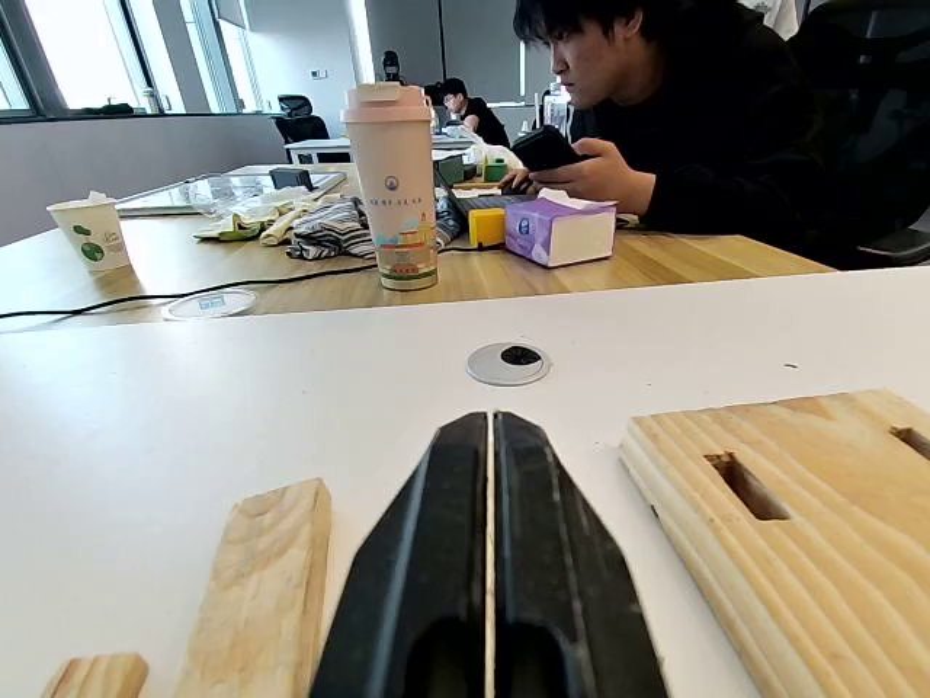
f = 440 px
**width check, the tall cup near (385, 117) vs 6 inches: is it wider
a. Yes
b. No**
b. No

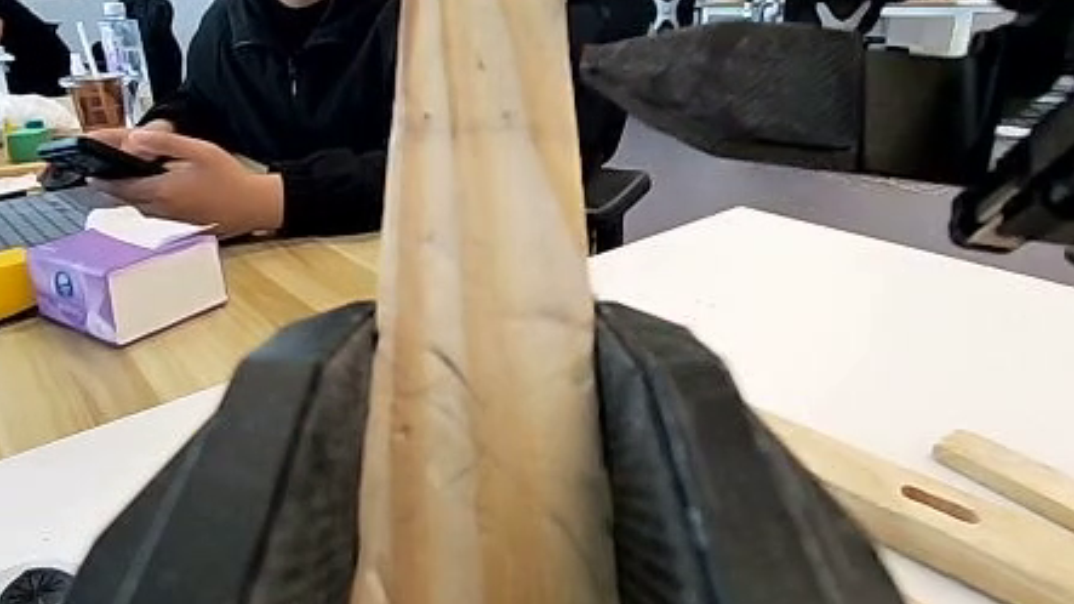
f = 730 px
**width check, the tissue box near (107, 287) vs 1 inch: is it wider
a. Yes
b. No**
a. Yes

